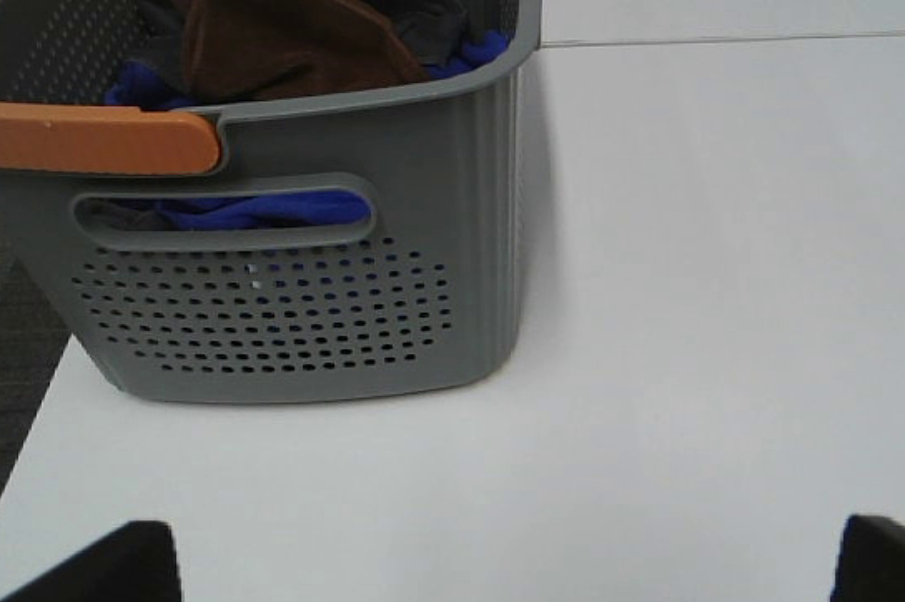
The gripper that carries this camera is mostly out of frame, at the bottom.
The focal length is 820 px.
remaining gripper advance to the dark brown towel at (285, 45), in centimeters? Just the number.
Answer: 41.8
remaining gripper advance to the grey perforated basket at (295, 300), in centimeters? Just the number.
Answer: 26.3
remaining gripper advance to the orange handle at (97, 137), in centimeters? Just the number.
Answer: 20.0
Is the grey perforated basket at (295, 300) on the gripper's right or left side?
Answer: left
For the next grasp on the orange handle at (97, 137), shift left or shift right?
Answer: left
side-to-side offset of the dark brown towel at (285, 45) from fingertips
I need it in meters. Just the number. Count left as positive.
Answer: +0.124
